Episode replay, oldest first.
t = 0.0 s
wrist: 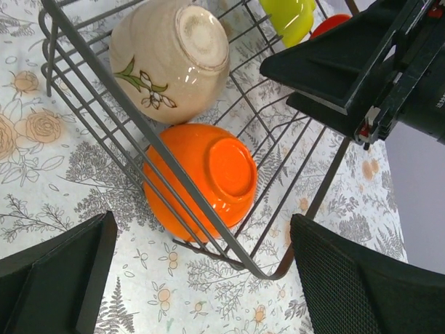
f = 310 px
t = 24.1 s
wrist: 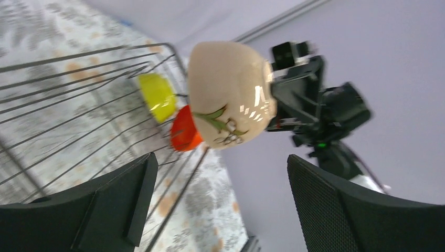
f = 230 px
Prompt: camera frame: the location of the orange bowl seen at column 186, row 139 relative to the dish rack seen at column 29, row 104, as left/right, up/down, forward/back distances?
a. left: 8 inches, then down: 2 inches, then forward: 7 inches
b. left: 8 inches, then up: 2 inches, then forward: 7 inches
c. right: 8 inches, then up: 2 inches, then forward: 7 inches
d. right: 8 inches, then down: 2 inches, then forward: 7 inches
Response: d.

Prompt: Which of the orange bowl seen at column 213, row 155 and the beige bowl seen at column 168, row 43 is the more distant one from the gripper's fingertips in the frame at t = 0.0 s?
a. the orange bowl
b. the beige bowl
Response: b.

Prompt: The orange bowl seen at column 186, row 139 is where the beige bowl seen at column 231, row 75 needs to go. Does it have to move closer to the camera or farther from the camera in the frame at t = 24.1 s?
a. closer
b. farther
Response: b.

